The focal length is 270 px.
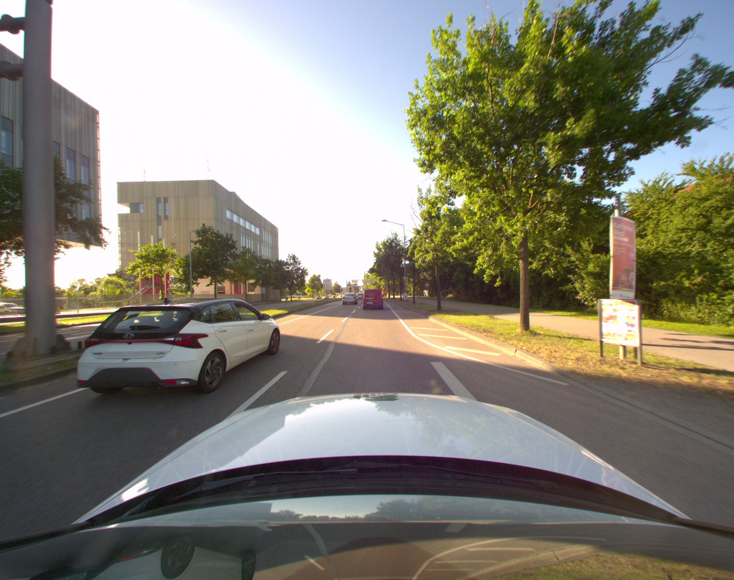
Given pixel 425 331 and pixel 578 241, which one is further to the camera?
pixel 425 331

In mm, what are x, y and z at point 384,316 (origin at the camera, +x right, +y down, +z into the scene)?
(749, 1721, 17016)

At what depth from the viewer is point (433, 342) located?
8098mm

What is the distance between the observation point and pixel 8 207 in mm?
16709

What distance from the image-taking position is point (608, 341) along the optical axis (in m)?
5.62

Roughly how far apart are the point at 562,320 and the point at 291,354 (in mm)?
11481

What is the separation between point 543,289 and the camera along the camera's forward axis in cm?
1949

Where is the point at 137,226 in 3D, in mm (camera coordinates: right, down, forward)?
(-43465, -11382, 50847)

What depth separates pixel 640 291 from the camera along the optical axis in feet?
43.7

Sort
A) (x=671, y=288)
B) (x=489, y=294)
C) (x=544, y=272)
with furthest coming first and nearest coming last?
1. (x=489, y=294)
2. (x=544, y=272)
3. (x=671, y=288)

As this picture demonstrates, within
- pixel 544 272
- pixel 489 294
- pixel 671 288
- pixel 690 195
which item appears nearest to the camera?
pixel 671 288

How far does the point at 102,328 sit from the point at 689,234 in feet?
63.6

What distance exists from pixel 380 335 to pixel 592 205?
297 inches

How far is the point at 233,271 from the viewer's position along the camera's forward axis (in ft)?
152

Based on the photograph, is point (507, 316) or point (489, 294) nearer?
point (507, 316)

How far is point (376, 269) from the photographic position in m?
59.2

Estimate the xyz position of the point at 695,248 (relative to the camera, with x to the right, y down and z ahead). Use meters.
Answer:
(14.45, -1.77, 12.27)

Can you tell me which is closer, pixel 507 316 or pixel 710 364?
pixel 710 364

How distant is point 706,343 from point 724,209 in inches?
321

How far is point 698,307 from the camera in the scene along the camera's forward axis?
9.94 metres

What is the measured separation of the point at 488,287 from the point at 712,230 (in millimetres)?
14212

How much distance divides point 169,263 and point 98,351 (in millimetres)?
32678

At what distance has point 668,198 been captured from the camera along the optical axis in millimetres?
13634
